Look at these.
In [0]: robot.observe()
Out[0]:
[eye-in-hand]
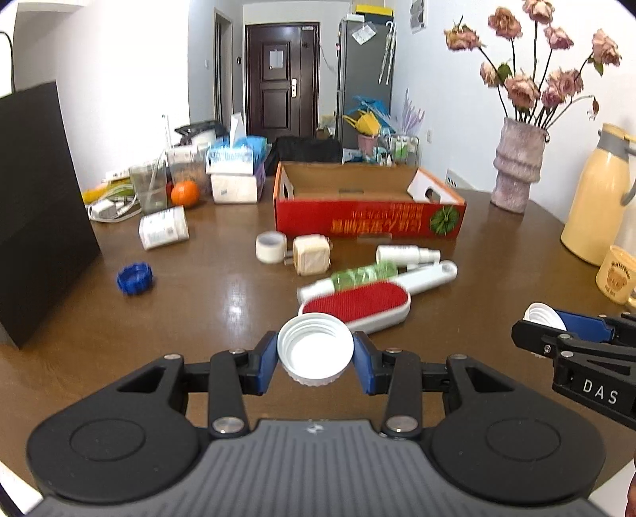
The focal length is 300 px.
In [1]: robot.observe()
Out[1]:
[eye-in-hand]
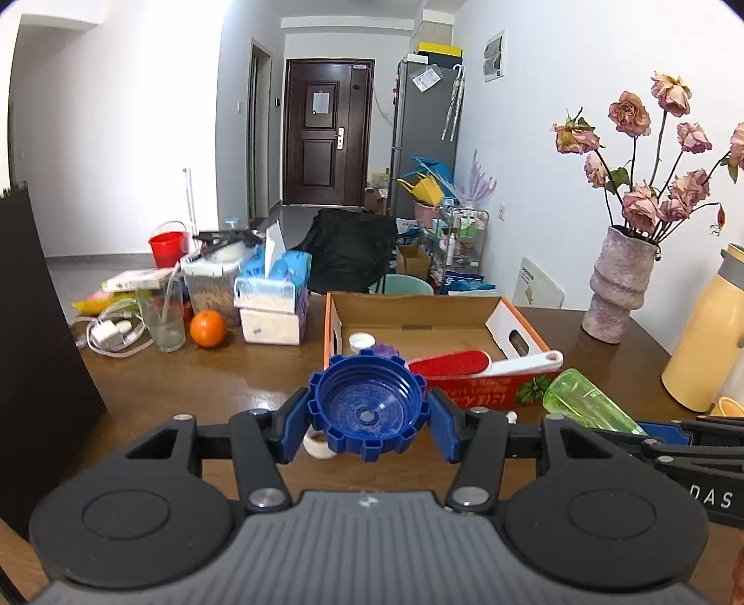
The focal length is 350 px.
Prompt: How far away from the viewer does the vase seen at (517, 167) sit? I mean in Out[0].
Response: ~58.2 cm

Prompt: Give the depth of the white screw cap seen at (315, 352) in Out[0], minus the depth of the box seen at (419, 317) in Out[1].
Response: -48.3 cm

